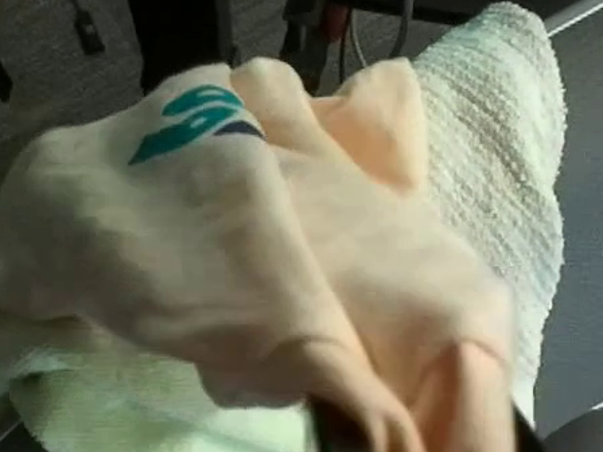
How far does the surface at [497, 371] sit from the towel located at [501, 141] (cm)?
25.4 cm
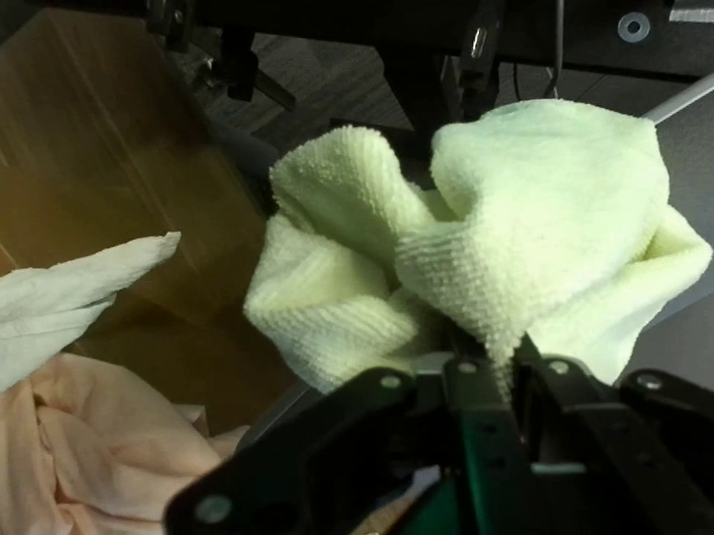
How far does the surface at [706, 337] sit from the towel located at [544, 216] (cm)?
71.9 cm
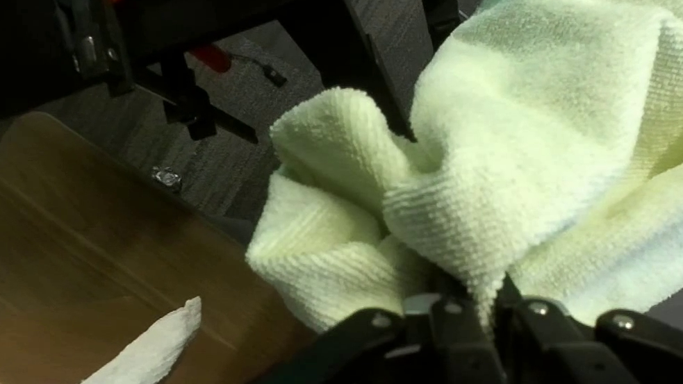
How far does the towel located at [532, 125] sit from the surface at [141, 163] (cm)?
151.7 cm
